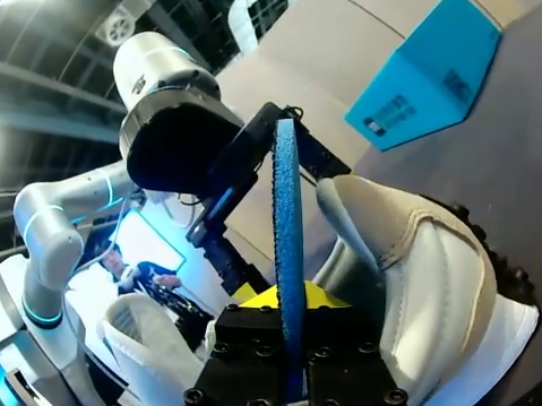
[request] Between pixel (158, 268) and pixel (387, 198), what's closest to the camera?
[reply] pixel (387, 198)
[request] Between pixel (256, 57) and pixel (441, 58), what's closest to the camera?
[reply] pixel (441, 58)
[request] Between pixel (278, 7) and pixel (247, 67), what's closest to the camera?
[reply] pixel (247, 67)
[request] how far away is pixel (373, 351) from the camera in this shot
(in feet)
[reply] 0.2
